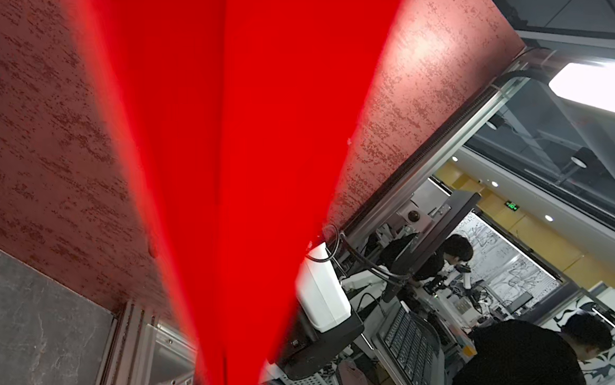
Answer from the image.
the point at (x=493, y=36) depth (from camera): 0.72 meters
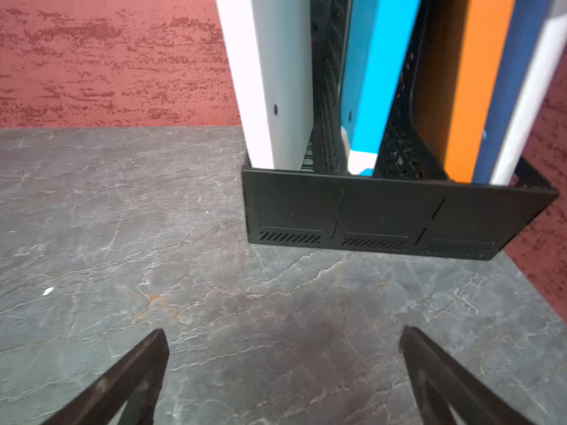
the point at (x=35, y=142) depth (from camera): 0.36 meters
